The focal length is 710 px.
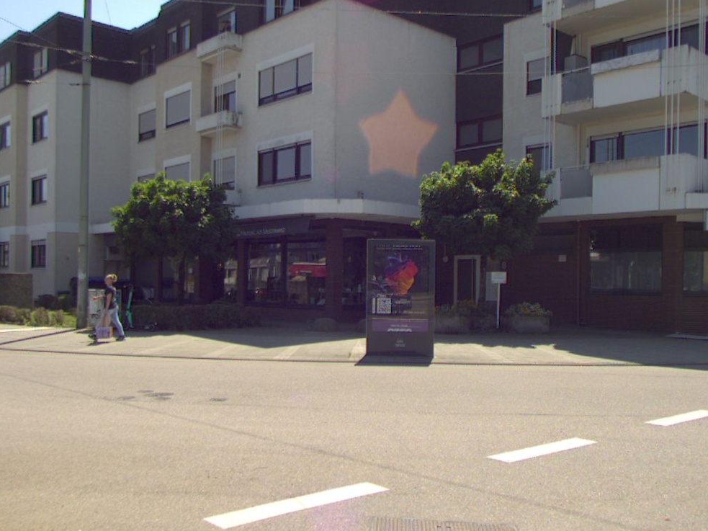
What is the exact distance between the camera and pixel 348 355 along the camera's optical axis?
14494 millimetres

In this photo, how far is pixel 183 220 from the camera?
65.3 feet

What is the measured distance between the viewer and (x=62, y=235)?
30.1 metres

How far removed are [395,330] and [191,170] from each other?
15.5 m

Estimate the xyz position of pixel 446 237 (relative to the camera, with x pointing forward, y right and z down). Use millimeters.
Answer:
(20157, 2552, -748)

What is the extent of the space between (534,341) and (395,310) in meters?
4.40

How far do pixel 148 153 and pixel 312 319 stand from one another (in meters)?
12.8

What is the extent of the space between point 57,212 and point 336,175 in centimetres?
1431

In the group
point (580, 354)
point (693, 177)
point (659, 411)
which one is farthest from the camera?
point (693, 177)

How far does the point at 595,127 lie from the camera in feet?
74.9

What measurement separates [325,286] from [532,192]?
694 centimetres

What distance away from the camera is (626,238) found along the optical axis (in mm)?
22961

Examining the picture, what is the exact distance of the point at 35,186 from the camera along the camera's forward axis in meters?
32.4

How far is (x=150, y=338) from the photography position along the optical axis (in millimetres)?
17308

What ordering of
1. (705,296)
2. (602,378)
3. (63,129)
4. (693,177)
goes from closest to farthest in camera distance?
(602,378) → (693,177) → (705,296) → (63,129)

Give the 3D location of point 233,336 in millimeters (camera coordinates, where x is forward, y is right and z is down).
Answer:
(17943, -3055, 1731)

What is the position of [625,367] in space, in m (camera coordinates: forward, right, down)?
(13.69, 5.07, 1.84)

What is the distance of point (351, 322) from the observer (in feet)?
74.2

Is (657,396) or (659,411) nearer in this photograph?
(659,411)

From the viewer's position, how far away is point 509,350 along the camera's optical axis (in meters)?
15.8

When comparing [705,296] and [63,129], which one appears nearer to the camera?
[705,296]

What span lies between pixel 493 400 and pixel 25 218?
94.8ft

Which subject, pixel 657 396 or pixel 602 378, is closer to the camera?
pixel 657 396
